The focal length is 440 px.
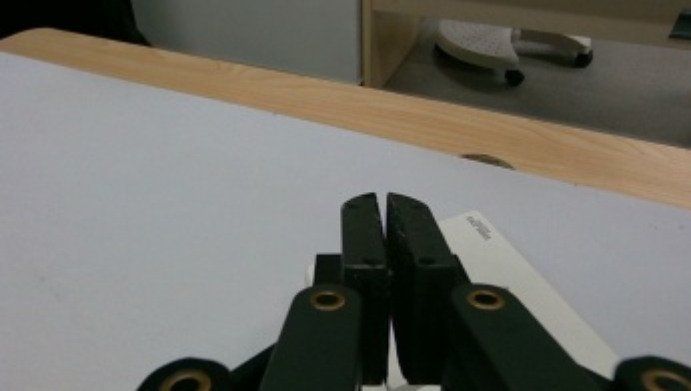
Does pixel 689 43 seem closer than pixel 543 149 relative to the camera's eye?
No

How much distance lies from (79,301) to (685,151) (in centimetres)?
38.6

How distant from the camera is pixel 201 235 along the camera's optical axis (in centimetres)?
22.6

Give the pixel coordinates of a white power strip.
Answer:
[521,293]

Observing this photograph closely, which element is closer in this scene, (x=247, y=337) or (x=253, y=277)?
(x=247, y=337)

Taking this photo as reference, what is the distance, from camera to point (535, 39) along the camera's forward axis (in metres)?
1.814

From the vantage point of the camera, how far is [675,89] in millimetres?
1581

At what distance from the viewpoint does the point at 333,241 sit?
22.2 centimetres

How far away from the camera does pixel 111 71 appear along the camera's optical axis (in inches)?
16.67

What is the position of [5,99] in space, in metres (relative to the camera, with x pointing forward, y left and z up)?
(0.344, 0.271, 0.076)

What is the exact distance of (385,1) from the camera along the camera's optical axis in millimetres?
1314

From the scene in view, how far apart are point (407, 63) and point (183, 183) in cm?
164.3

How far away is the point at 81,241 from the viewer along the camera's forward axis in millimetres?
225

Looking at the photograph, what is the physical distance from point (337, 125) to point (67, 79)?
0.775 ft

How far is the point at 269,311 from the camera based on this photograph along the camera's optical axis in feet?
0.625

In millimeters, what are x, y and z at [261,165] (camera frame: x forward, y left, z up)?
(270, 52, 18)

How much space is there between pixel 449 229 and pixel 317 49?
1340mm

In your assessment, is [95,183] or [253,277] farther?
[95,183]
